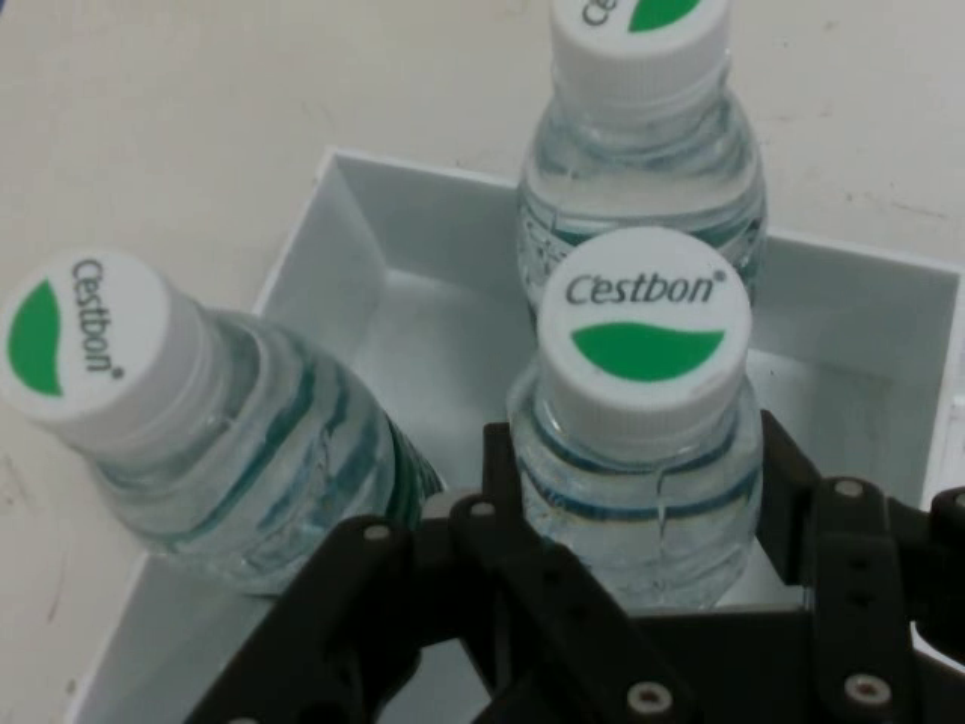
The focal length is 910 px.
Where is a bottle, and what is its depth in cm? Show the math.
Pixel: (229, 441)
Opposite edges: (113, 509), (288, 333)
Size in the image = √((288 − 113)² + (509 − 333)²) = 248 px
Physical size ≈ 4.9 cm
Depth = focal length × physical size ÷ size in the image = 910 × 4.9 ÷ 248 = 18.0 cm
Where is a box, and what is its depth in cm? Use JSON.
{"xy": [394, 272], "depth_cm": 35.7}
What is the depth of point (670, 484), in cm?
15.7
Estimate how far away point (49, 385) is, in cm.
14.6
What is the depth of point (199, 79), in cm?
42.0
